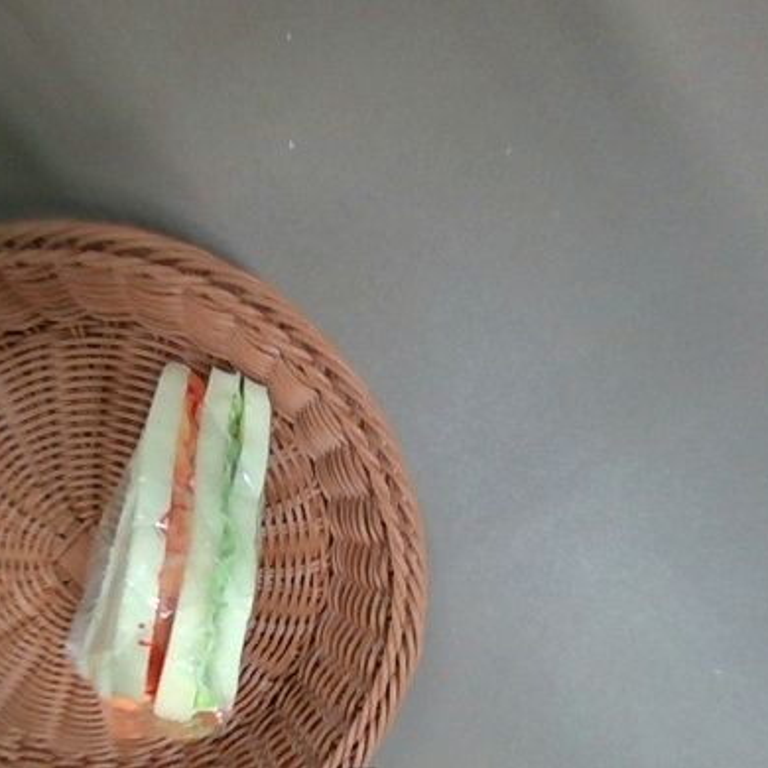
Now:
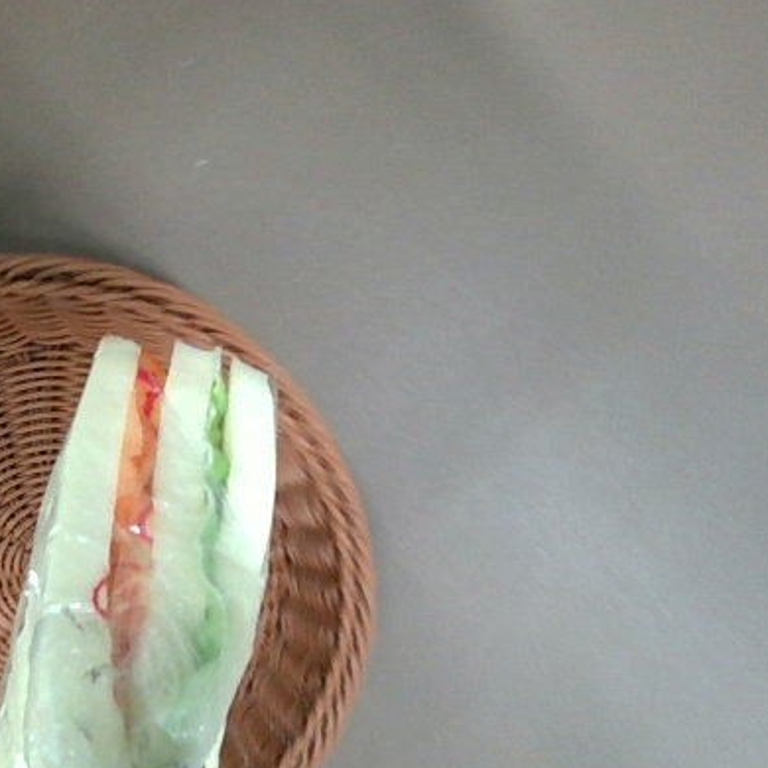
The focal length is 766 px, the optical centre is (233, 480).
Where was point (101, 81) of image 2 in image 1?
[194, 45]
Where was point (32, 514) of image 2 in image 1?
[69, 499]
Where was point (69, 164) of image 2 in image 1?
[150, 130]
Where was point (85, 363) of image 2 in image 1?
[144, 346]
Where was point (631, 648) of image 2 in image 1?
[676, 706]
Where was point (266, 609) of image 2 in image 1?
[301, 622]
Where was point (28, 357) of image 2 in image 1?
[83, 331]
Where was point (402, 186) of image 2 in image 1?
[502, 194]
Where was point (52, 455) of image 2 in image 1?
[97, 439]
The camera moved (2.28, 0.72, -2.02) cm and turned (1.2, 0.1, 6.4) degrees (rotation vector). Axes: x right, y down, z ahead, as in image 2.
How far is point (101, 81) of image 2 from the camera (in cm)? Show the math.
In image 1: (194, 45)
Lens distortion: small
With the camera's turn undone = (194, 45) rotated by (-1.2, -0.1, -6.4) degrees = (146, 73)
Disparity in x = 146 − 101 = 45 px
Pixels from centre = 146 − 233 = -87 px
Depth = (focal length × move right − pixels from centre × move ahead) ÷ disparity = (766 × 2.28 − (-87) × (-2.02)) ÷ 45 = (1746.48 − 175.74) ÷ 45 = 1570.74 ÷ 45 = 34.9 cm
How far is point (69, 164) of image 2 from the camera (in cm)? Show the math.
In image 1: (150, 130)
Lens distortion: small
With the camera's turn undone = (150, 130) rotated by (-1.2, -0.1, -6.4) degrees = (112, 160)
Disparity in x = 112 − 69 = 43 px
Pixels from centre = 112 − 233 = -121 px
Depth = (focal length × move right − pixels from centre × move ahead) ÷ disparity = (766 × 2.28 − (-121) × (-2.02)) ÷ 43 = (1746.48 − 244.42) ÷ 43 = 1502.06 ÷ 43 = 34.9 cm
